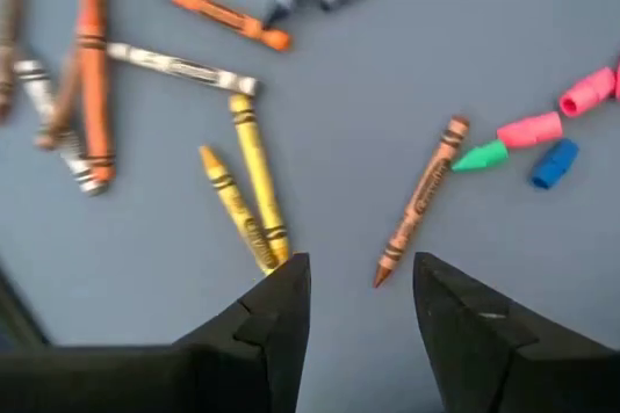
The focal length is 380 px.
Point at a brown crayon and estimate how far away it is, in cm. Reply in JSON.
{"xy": [458, 131], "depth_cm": 17.2}
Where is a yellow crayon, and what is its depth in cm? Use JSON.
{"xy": [215, 168], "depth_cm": 19.3}
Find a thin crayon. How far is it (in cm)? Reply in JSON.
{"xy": [215, 77], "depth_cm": 18.5}
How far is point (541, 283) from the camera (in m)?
0.181
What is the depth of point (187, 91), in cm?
19.5
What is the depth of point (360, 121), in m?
0.182
